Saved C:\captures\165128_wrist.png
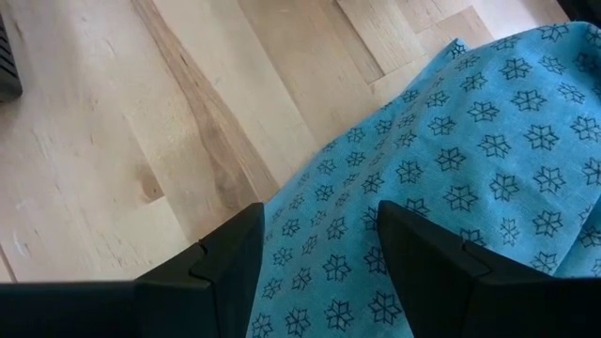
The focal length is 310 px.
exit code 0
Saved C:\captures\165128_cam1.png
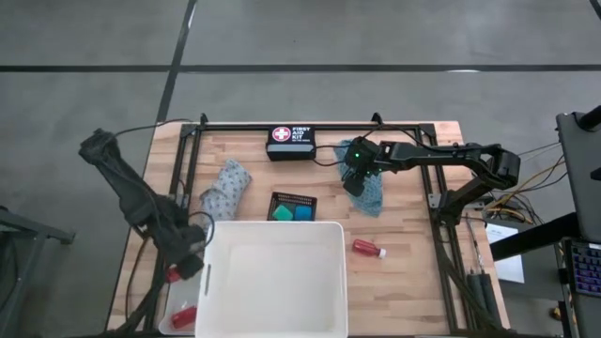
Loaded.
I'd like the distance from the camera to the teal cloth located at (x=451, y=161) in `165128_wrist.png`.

about 108 mm

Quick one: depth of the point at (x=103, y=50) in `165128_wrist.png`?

about 177 mm

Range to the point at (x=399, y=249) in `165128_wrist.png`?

about 88 mm

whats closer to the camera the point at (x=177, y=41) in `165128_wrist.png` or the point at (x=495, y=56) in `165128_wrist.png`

the point at (x=495, y=56) in `165128_wrist.png`

